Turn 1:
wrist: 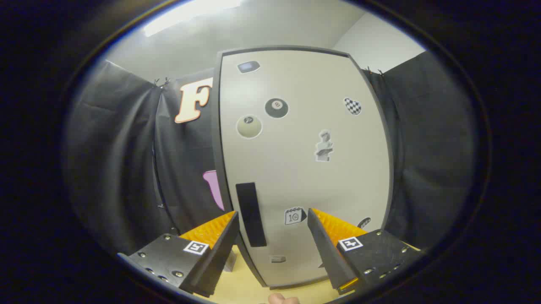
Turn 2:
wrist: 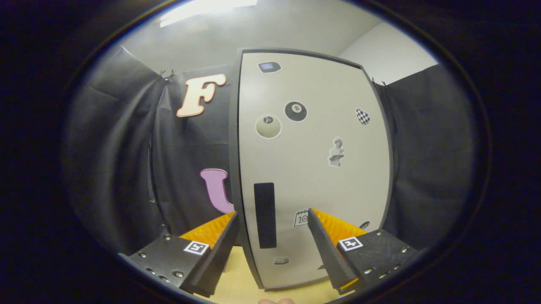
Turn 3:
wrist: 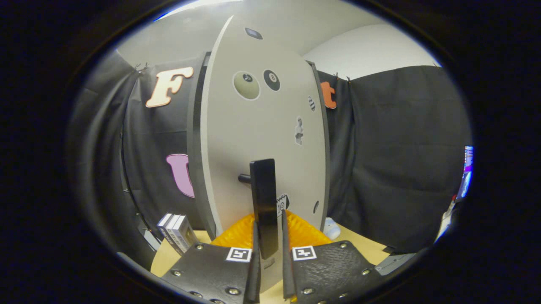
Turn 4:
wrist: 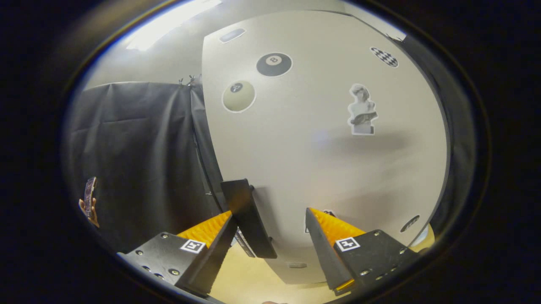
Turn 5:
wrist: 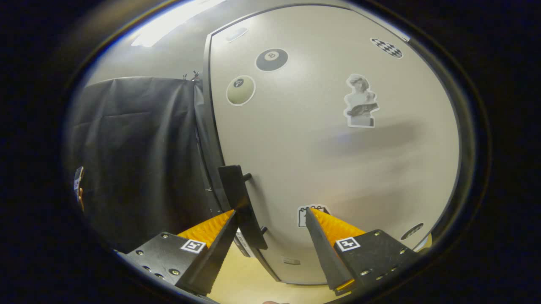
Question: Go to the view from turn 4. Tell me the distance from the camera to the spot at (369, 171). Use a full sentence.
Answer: The spot at (369, 171) lies at roughly 11.2 centimeters from the camera.

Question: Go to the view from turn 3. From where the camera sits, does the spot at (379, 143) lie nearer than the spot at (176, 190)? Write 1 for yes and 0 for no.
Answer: 0

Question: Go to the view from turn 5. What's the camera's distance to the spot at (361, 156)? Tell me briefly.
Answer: The depth of the spot at (361, 156) is 11.4 centimeters.

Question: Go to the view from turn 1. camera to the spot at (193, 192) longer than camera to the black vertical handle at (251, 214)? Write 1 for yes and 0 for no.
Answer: 1

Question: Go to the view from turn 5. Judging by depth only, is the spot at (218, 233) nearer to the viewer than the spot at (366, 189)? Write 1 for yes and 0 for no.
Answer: 1

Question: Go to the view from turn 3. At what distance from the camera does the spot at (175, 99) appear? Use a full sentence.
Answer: Measured from the camera, the spot at (175, 99) is 39.8 centimeters away.

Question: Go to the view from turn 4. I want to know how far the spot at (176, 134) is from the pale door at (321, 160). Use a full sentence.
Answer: In the real scene, the spot at (176, 134) and the pale door at (321, 160) are separated by 52.6 centimeters, point to point.

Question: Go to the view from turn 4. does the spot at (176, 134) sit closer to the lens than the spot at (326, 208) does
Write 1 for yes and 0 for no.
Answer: 0

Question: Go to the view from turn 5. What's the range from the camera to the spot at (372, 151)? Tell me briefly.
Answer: The spot at (372, 151) sits 10.7 centimeters from the camera.

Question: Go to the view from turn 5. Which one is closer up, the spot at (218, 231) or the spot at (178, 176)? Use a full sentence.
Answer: Depth-wise, of the spot at (218, 231) and the spot at (178, 176), the nearer is the spot at (218, 231).

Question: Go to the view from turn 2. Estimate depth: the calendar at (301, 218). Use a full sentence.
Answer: In camera coordinates, the calendar at (301, 218) has a depth of 20.9 centimeters.

